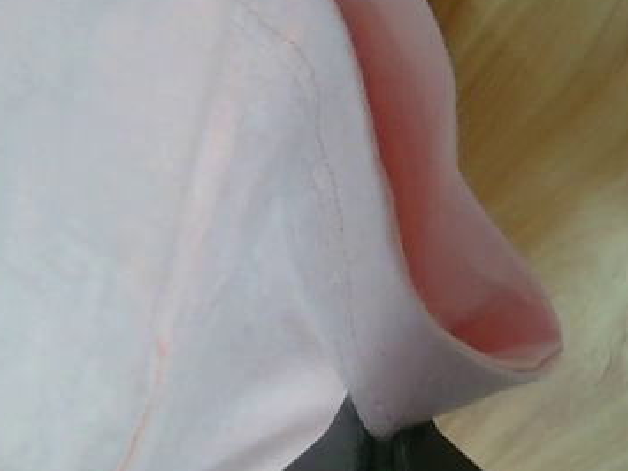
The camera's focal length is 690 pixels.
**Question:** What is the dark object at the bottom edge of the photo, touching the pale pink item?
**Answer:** A gripper

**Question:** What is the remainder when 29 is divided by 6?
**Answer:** Five

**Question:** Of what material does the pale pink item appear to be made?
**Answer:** Woven fabric

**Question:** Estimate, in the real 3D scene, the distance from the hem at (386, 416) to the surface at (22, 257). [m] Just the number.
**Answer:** 0.268

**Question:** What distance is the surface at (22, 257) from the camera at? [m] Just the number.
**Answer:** 0.333

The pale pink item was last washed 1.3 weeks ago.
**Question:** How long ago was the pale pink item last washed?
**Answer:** The pale pink item was last washed 1.3 weeks ago.

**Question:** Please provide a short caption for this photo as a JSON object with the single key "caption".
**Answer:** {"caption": "A gripper holding the stitched edge of a pale pink piece of fabric"}

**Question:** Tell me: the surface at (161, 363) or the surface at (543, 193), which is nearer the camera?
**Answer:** surface at (543, 193)

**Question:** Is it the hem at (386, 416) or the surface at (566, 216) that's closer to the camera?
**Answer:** hem at (386, 416)

